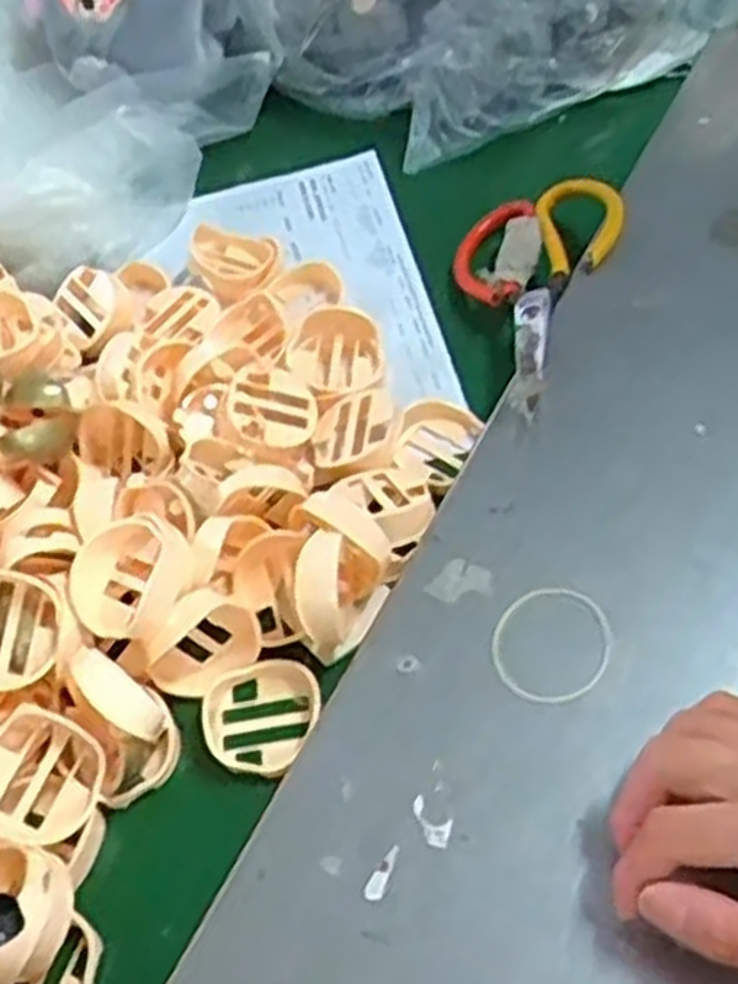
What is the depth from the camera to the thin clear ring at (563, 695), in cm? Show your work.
Edges: (489, 644), (613, 644)
Real size across the view ≈ 5.7 cm
Size in pixels = 613 − 489 = 124 px
Focal length ≈ 1050 px
Distance = focal length × real size / size in pixels = 1050 × 5.7 / 124 = 48.3 cm
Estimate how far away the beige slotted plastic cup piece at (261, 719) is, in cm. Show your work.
Edges: (200, 709), (321, 709)
Real size across the view ≈ 5.8 cm
Size in pixels = 321 − 200 = 121 px
Distance = focal length × real size / size in pixels = 1050 × 5.8 / 121 = 50.3 cm
